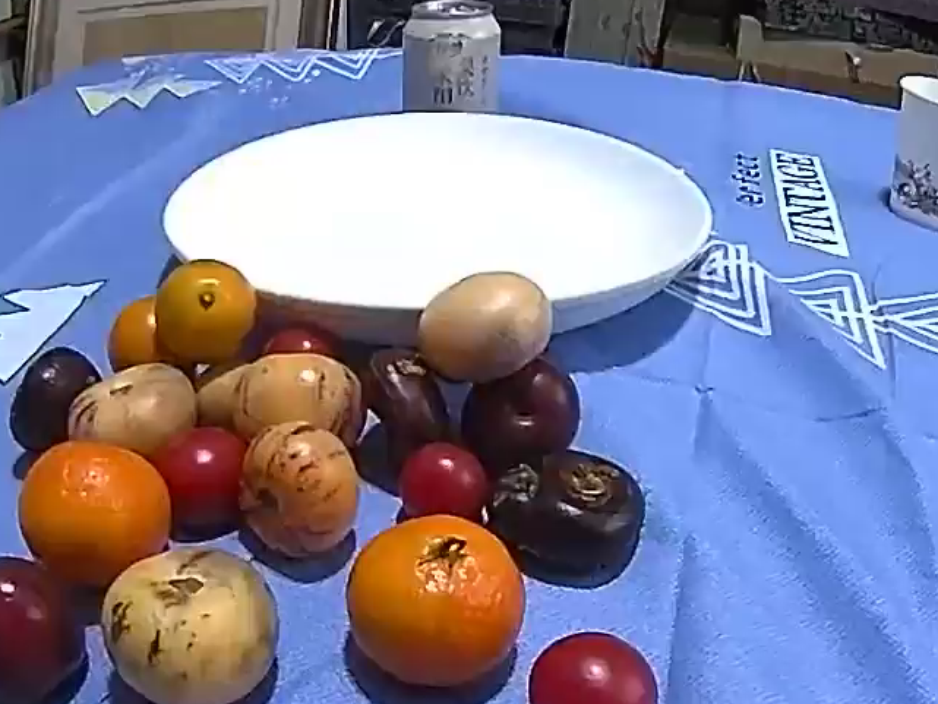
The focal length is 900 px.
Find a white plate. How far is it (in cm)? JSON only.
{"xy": [350, 218], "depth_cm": 44.7}
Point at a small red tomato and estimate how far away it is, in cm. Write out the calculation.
Pixel: (594, 688)
Opposite edges: (530, 695), (656, 695)
Apparent size = 656 − 530 = 126 px
Actual size ≈ 3.0 cm
Depth = focal length × actual size / apparent size = 900 × 3.0 / 126 = 21.4 cm
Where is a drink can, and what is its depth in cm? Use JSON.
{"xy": [457, 34], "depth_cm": 53.2}
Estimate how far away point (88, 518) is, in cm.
22.5
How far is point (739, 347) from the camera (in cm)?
37.9
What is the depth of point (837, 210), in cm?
52.8
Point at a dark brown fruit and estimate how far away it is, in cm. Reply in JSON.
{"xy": [57, 378], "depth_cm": 27.7}
